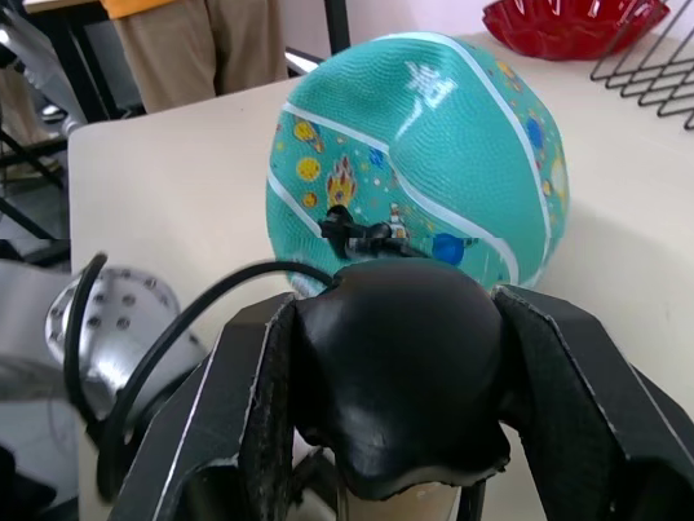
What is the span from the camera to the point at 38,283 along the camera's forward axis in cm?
23.9

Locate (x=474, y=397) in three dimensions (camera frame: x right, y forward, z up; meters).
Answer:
(0.019, 0.076, -0.021)

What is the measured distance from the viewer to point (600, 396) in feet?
0.20

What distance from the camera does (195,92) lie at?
1.12m

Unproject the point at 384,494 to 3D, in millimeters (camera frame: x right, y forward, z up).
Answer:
(5, 72, -34)

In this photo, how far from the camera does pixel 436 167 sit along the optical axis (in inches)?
8.86

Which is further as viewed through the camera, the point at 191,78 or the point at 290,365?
the point at 191,78

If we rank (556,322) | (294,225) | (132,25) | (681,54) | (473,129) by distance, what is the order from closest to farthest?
(556,322) → (473,129) → (294,225) → (681,54) → (132,25)

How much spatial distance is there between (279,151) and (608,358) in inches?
9.60

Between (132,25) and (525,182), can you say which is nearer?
(525,182)

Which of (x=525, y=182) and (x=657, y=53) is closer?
(x=525, y=182)

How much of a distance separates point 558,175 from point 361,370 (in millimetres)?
209

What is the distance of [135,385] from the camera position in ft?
0.62

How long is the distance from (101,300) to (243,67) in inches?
41.25

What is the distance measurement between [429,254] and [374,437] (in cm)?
15.9

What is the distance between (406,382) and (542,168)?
7.33 inches

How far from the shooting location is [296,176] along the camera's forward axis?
0.932ft

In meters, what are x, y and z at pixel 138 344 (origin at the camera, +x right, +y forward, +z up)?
(-0.091, 0.219, -0.036)

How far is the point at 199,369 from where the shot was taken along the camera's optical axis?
0.07m

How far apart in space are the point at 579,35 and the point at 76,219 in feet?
1.99

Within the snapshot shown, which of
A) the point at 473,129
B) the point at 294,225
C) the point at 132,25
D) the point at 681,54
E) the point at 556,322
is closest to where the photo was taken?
the point at 556,322

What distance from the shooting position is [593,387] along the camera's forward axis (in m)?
0.06

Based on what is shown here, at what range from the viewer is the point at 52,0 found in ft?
3.75
